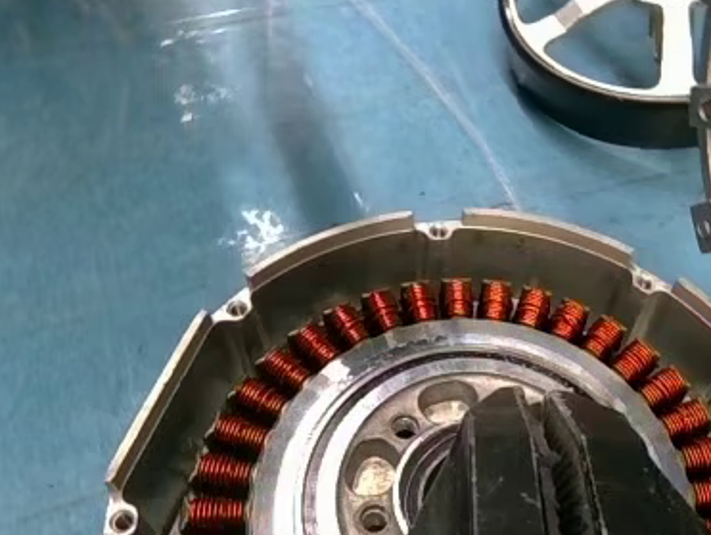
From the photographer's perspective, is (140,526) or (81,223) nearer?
(140,526)

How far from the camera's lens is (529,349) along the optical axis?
11.3 cm

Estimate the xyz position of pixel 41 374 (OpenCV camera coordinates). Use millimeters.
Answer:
(-56, 20, 142)

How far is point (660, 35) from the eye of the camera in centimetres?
17.3

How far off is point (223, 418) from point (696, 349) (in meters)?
0.073

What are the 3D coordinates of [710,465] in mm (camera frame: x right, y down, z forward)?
(51, 28, 102)

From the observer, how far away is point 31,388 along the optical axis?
14.0cm

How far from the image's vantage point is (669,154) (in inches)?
6.70

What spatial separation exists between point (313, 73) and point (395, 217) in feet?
0.271

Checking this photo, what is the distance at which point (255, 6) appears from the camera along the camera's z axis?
207 millimetres

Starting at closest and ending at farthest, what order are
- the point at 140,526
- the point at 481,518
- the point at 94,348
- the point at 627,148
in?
the point at 481,518
the point at 140,526
the point at 94,348
the point at 627,148

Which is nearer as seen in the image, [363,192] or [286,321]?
[286,321]

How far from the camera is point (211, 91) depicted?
0.186 m

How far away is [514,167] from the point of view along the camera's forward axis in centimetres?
16.9

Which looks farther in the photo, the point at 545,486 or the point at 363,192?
the point at 363,192

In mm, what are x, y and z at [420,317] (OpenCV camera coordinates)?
(10, 8, 119)

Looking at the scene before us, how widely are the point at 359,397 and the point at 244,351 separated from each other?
0.019 metres

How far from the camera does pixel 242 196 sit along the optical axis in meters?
0.167

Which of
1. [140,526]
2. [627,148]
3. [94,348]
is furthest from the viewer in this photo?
[627,148]

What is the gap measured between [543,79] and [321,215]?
0.061 metres

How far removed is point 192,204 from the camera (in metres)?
0.165

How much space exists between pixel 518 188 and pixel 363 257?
5.9cm

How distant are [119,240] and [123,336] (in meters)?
0.023
